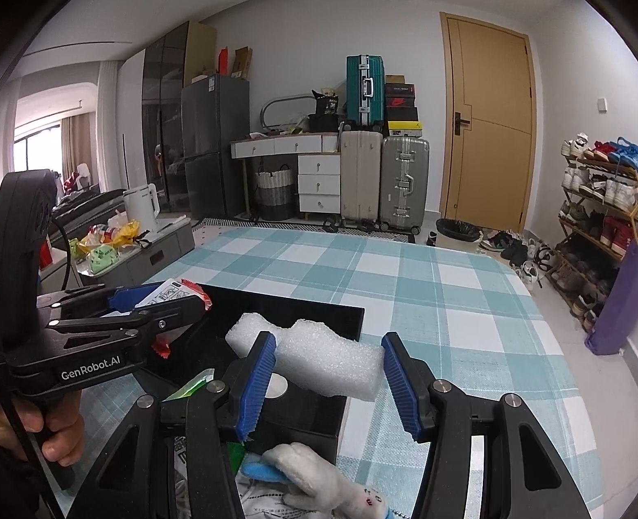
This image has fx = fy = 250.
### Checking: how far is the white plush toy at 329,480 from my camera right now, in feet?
0.3 ft

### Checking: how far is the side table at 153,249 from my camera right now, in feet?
2.9 ft

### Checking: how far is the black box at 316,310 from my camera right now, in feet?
0.7 ft

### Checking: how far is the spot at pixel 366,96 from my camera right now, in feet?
5.1 ft

